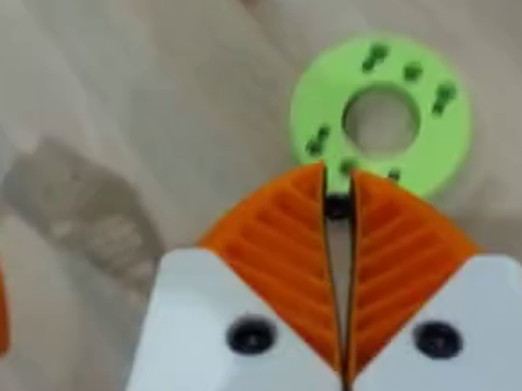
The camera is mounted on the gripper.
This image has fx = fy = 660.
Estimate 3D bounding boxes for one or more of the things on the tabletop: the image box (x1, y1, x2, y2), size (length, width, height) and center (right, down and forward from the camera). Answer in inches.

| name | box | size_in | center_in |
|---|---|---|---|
| green plastic ring | [291, 36, 472, 197] | [3.4, 3.0, 0.8] | [2.3, -1.5, 12.7] |

